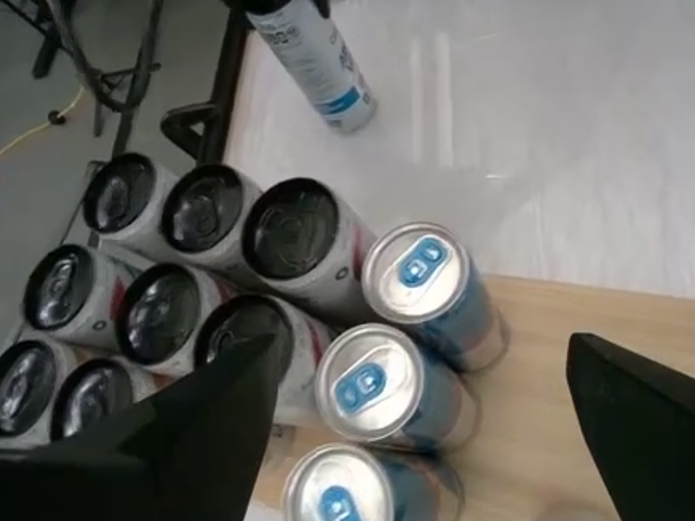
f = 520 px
<question>How far into the scene is the surface at (595, 262), counting from the camera? Use centimeters. Number only.</question>
<answer>37.8</answer>
<question>How far into the scene is the surface at (630, 377), counting from the camera? Use centimeters. Number only.</question>
<answer>8.1</answer>
<question>How far into the scene is the surface at (603, 513), counting from the camera? Use centimeters. Number only.</question>
<answer>28.5</answer>
<question>How far into the scene is the surface at (476, 374), counting from the camera? Use centimeters. Number only.</question>
<answer>34.1</answer>
<question>How far into the scene is the surface at (261, 95), counting from the camera? Use centimeters. Number only.</question>
<answer>59.2</answer>
<question>How far into the scene is the surface at (524, 397), counting from the camera? Use centimeters. Number only.</question>
<answer>32.5</answer>
<question>How much distance separates the camera from the surface at (248, 98)? Use centimeters. Number only.</question>
<answer>59.8</answer>
